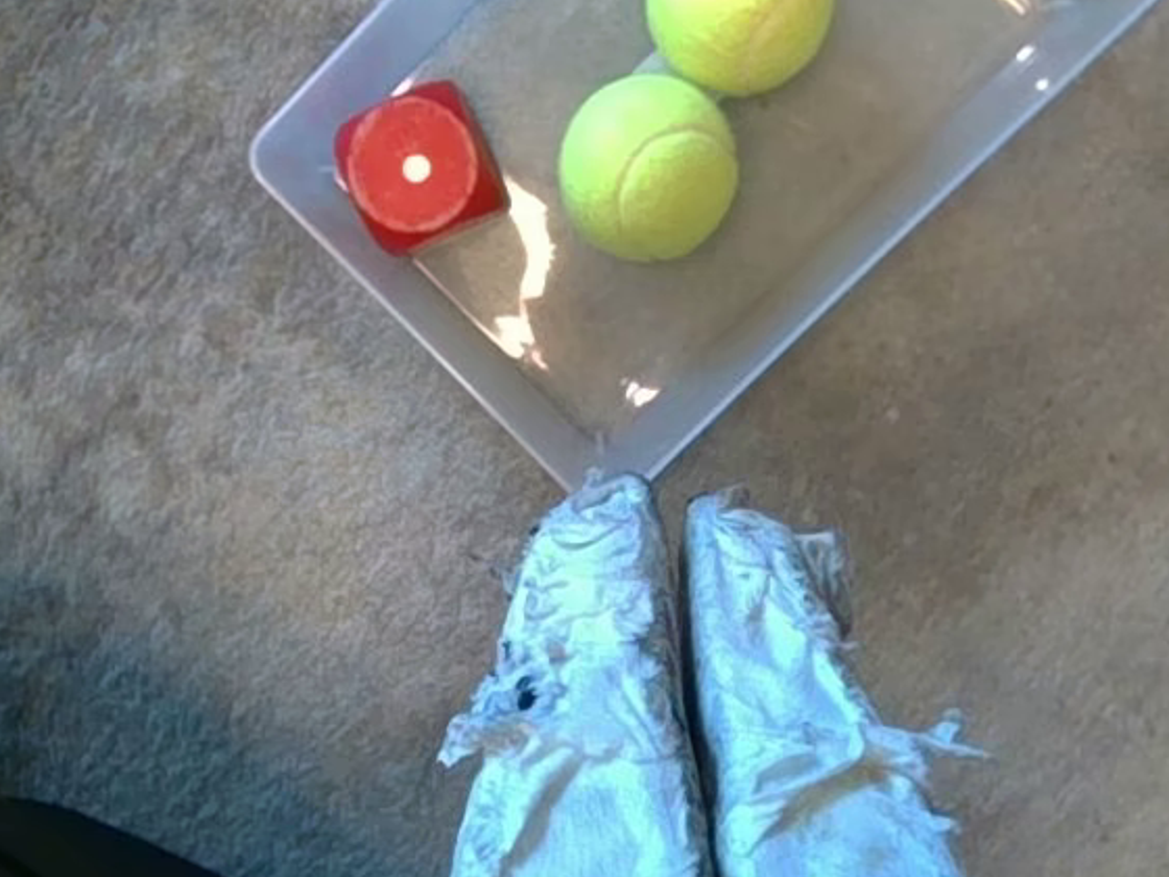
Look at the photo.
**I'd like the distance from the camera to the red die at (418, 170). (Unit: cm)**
approximately 47.5 cm

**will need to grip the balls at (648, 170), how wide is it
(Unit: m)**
approximately 0.061 m

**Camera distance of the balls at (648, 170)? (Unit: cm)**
approximately 46.2 cm

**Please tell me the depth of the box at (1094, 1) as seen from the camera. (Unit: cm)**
approximately 48.0 cm

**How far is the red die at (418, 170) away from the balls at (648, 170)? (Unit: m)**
approximately 0.081 m

